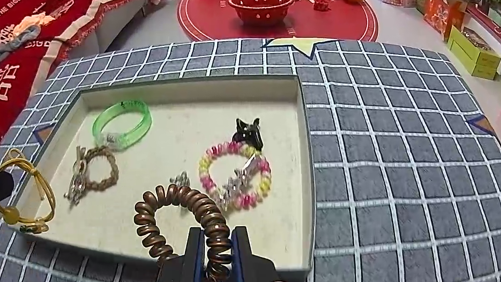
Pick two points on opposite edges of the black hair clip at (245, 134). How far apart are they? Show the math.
True size ≈ 2.7 cm
Edges: (233, 135), (260, 134)
Apparent size = √((260 − 233)² + (135 − 134)²) = 27 px
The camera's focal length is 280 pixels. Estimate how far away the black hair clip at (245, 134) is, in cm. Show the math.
Distance from the camera = focal length × true size ÷ apparent size = 280 × 2.7 ÷ 27 = 28.0 cm
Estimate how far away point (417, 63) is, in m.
0.329
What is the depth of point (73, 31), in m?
1.084
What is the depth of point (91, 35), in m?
1.224
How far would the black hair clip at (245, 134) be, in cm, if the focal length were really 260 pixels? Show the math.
Distance from the camera = focal length × true size ÷ apparent size = 260 × 2.7 ÷ 27 = 26.0 cm
